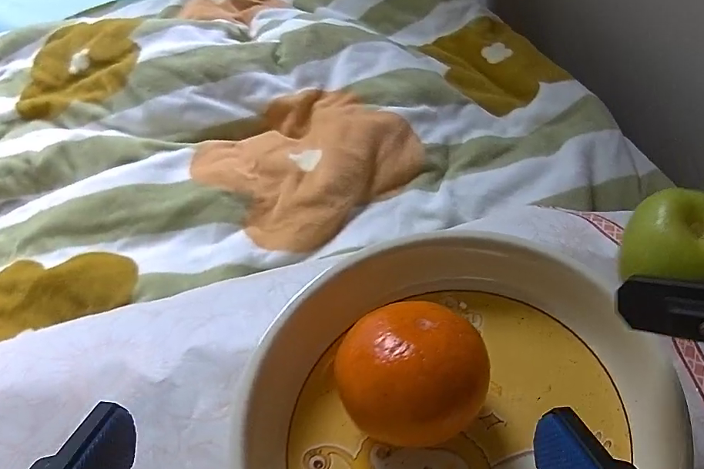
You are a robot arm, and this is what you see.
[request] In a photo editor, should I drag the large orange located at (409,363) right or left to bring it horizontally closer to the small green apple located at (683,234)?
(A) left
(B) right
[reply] (B)
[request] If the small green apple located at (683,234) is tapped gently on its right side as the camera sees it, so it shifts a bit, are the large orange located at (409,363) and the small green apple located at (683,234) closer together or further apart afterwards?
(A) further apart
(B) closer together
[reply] (B)
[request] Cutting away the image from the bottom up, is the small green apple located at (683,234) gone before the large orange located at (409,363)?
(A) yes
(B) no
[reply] (B)
